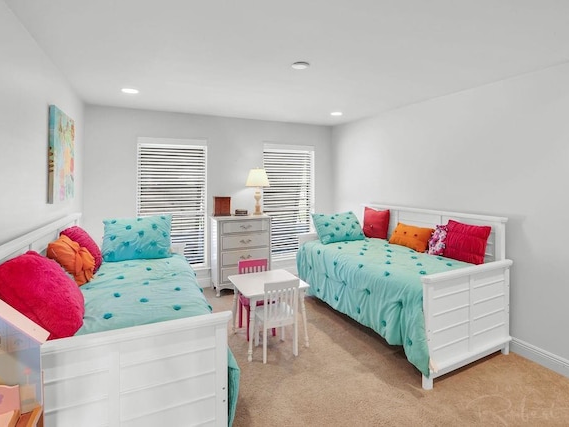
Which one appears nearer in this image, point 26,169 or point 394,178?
point 26,169

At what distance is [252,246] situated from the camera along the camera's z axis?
15.5 feet

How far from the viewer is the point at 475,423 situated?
2069 millimetres

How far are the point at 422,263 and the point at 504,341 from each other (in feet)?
3.05

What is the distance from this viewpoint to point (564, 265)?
2.64 metres

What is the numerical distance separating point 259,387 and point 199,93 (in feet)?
9.41

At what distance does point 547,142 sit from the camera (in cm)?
274

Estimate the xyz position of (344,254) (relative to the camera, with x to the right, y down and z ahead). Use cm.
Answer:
(65, 44, 362)

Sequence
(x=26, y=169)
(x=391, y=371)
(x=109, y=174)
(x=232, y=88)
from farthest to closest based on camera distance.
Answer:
(x=109, y=174) > (x=232, y=88) > (x=391, y=371) > (x=26, y=169)

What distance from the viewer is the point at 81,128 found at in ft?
13.1

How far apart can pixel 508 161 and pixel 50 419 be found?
3.63 m

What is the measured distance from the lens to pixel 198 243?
488cm

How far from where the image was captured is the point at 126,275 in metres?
2.77

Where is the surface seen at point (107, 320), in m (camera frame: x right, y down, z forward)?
(-0.97, 0.59, 1.88)

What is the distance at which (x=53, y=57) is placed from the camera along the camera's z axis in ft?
8.66

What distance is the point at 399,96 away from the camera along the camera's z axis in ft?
12.1

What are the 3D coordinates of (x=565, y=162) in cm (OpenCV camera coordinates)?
(223, -40, 262)

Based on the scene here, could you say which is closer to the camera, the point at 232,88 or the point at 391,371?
the point at 391,371

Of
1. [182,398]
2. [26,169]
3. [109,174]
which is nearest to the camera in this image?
[182,398]

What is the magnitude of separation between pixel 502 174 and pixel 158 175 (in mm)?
4021

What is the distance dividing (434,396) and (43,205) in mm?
3169

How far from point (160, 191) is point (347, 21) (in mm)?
3445

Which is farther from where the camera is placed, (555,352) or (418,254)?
(418,254)
